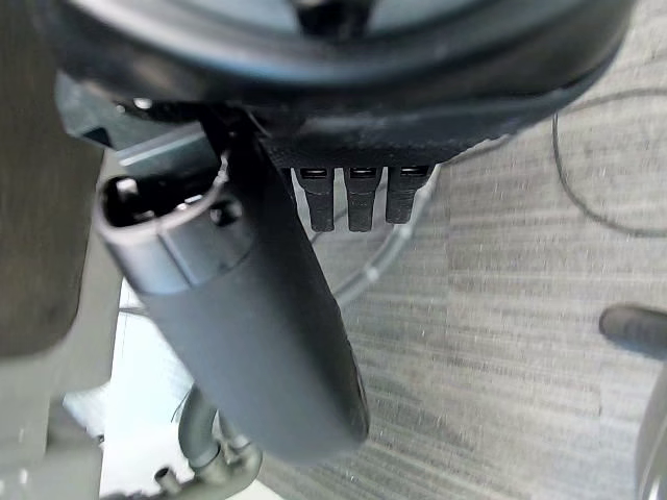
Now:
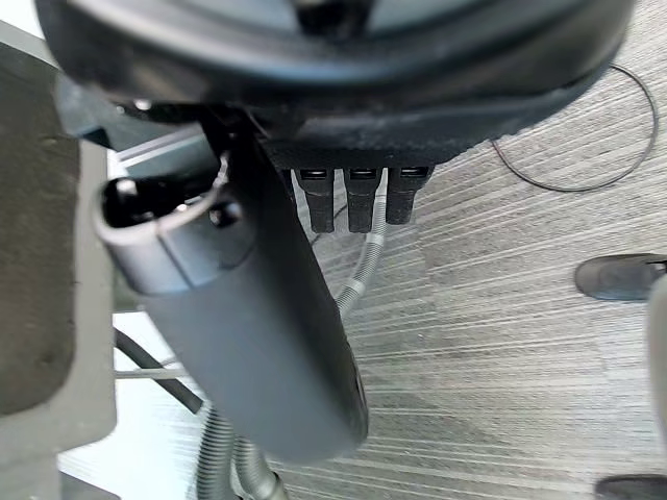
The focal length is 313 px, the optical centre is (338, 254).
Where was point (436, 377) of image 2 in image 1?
[427, 375]
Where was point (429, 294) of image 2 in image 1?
[443, 295]
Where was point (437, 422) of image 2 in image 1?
[417, 414]
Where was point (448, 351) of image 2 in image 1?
[447, 354]
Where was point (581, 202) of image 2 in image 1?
[632, 244]
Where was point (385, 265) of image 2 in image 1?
[406, 256]
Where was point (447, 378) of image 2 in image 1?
[438, 379]
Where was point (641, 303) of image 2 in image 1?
[660, 363]
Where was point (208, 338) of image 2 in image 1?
on the gripper
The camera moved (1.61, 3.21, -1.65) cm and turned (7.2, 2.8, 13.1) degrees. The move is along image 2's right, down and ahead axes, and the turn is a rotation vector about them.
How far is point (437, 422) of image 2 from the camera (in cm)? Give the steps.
Same point in image 1: (417, 414)
Lens distortion: small
Corrected for the turn = (417, 414) rotated by (-7.2, -2.8, -13.1) degrees = (447, 442)
Disparity in y = 442 - 422 = 20 px
Pixels from centre = 442 - 254 = 188 px
Depth = (focal length · move down - pixels from centre · move ahead) / disparity = (313 · 3.21 - 188 · (-1.65)) / 20 = (1004.73 - (-310.2)) / 20 = 1314.93 / 20 = 65.7 cm
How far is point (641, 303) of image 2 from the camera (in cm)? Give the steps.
Same point in image 1: (660, 363)
Lens distortion: too large to triangulate
Depth ≈ 47.3 cm
